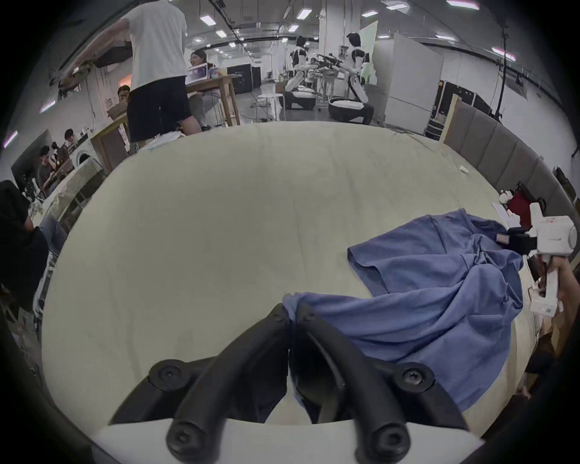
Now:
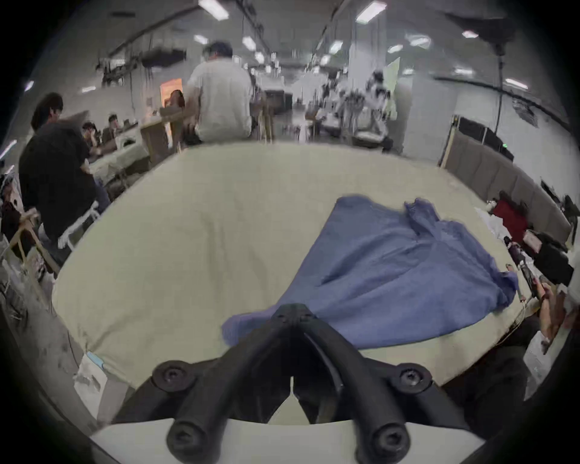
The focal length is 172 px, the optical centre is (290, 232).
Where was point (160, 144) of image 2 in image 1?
[116, 149]
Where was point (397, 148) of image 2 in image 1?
[378, 117]
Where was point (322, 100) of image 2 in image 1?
[291, 69]
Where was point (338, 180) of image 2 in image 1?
[312, 197]
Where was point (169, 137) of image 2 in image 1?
[125, 139]
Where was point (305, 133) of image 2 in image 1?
[276, 106]
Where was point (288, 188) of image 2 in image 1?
[220, 235]
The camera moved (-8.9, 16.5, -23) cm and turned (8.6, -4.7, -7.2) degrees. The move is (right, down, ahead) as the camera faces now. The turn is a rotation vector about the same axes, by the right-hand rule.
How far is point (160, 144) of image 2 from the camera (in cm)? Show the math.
Match in image 1: (116, 149)
Lens distortion: too large to triangulate
Depth ≈ 181.3 cm
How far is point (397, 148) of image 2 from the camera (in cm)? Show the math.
Match in image 1: (378, 117)
Lens distortion: too large to triangulate
Depth ≈ 270.4 cm
